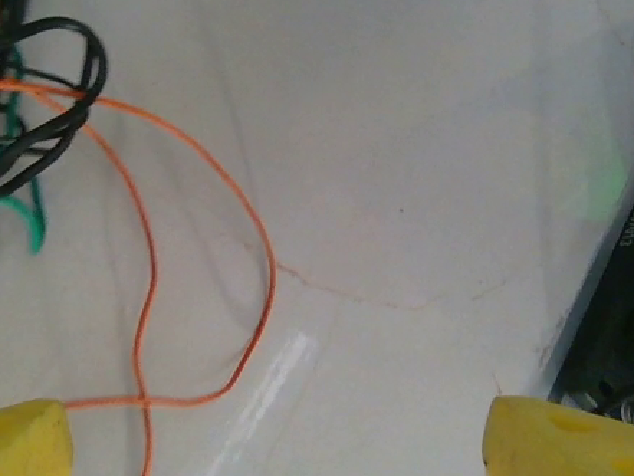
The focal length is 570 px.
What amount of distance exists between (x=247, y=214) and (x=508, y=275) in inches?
4.81

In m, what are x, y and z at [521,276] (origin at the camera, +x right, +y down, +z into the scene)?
(0.089, 0.017, 0.256)

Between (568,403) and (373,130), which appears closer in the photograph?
(373,130)

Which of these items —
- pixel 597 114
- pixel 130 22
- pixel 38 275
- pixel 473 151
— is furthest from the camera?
pixel 597 114

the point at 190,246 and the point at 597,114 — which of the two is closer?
the point at 190,246

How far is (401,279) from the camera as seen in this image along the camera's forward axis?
0.23 metres

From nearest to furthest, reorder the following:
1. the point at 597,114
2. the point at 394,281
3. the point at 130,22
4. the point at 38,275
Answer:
the point at 38,275 < the point at 130,22 < the point at 394,281 < the point at 597,114

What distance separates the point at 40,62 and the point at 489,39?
0.20 meters

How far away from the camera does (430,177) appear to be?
0.24 meters

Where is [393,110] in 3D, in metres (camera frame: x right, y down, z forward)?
(0.031, -0.053, 0.235)

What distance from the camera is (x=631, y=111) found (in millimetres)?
311

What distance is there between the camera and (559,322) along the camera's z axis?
264 mm

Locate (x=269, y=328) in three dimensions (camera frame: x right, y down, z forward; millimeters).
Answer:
(-17, 31, 197)

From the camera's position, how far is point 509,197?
10.22 inches

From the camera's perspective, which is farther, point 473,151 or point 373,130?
point 473,151

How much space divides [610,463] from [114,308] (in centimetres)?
14.1

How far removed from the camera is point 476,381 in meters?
0.24

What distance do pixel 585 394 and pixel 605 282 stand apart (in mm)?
56

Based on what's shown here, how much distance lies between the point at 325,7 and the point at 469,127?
8.2 centimetres

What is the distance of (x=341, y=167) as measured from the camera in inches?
8.62

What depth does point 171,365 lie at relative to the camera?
17.9 centimetres

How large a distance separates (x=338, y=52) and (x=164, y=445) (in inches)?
6.23

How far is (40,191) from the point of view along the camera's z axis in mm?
166
